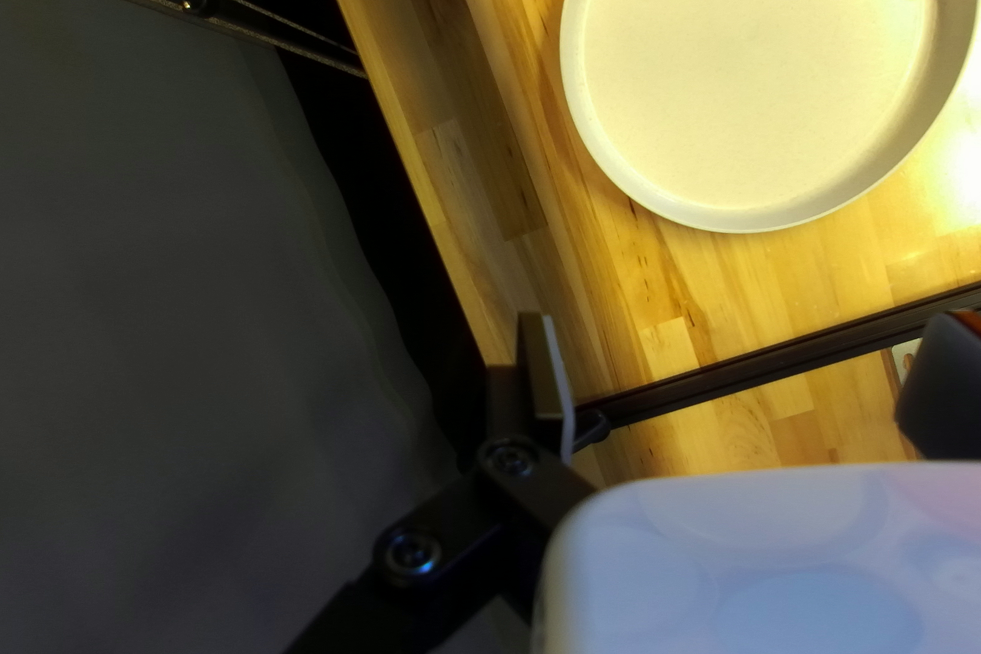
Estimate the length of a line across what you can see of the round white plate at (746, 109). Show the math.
Actual size: about 22.6 cm
Edge pixels: (571, 116), (937, 116)
Size in pixels = 937 - 571 = 366 px
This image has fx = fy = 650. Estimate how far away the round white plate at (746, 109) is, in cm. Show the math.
Distance from the camera = focal length * actual size / size in pixels = 650 * 22.6 / 366 = 40.1 cm
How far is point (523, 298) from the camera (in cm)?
49.5
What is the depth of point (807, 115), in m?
0.427
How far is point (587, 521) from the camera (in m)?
0.076
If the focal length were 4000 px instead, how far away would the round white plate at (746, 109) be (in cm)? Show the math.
Distance from the camera = focal length * actual size / size in pixels = 4000 * 22.6 / 366 = 247.0 cm
